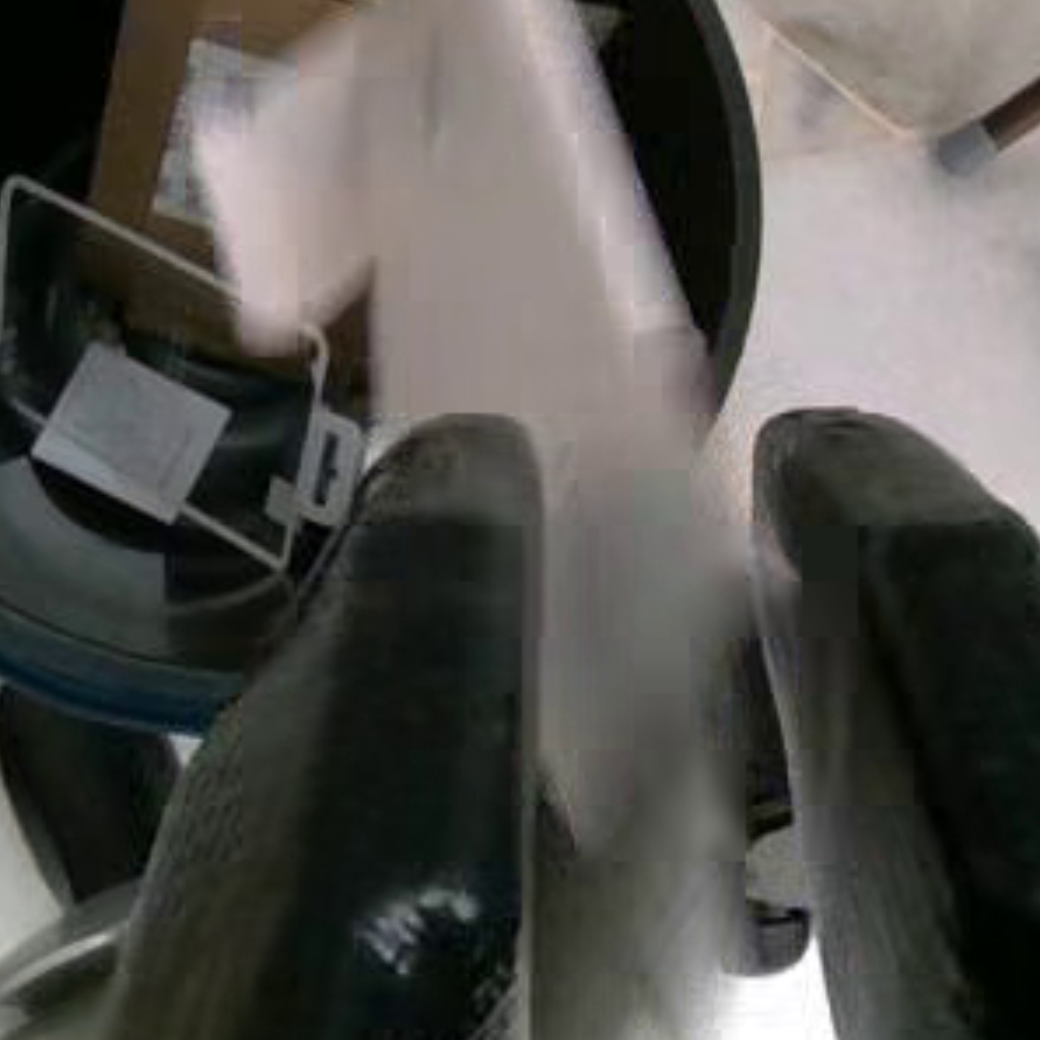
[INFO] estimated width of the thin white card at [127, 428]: 6.8cm.
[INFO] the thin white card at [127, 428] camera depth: 62.2cm.
